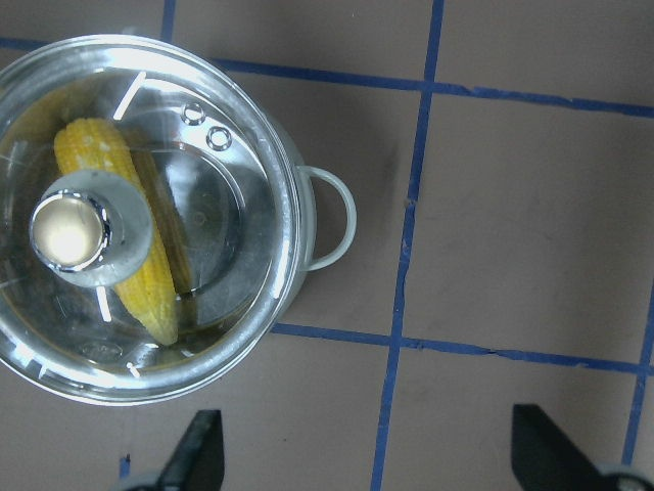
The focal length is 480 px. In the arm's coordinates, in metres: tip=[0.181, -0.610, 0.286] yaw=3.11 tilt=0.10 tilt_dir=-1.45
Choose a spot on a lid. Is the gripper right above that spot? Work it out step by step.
Lid: pixel (157, 286)
Where the gripper would land: (348, 303)
Error right in the picture ≈ -0.142 m
Error up in the picture ≈ 0.028 m
Picture right, in the arm's axes = (cos(yaw), sin(yaw)) = (cos(3.11), sin(3.11)) = (-1.000, 0.032)
Picture up, in the arm's axes = (-sin(yaw), cos(yaw)) = (-0.032, -1.000)
Move = error right * picture right + error up * picture up = -0.142 * (-1.000, 0.032) + 0.028 * (-0.032, -1.000) = (0.141, -0.033) m
Target = tip + move = (0.181, -0.610) + (0.141, -0.033) = (0.322, -0.643) m
Distance to move = sqrt(0.141^2 + (-0.033)^2) = 0.145 m
Lined up (within 0.02 m)? 0.145 >= 0.02, so no
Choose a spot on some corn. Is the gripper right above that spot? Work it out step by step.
Corn: pixel (89, 143)
Where the gripper would land: (348, 303)
Error right in the picture ≈ -0.186 m
Error up in the picture ≈ 0.133 m
Picture right, in the arm's axes = (cos(yaw), sin(yaw)) = (cos(3.11), sin(3.11)) = (-1.000, 0.032)
Picture up, in the arm's axes = (-sin(yaw), cos(yaw)) = (-0.032, -1.000)
Move = error right * picture right + error up * picture up = -0.186 * (-1.000, 0.032) + 0.133 * (-0.032, -1.000) = (0.182, -0.139) m
Target = tip + move = (0.181, -0.610) + (0.182, -0.139) = (0.363, -0.749) m
Distance to move = sqrt(0.182^2 + (-0.139)^2) = 0.229 m
Lined up (within 0.02 m)? 0.229 >= 0.02, so no
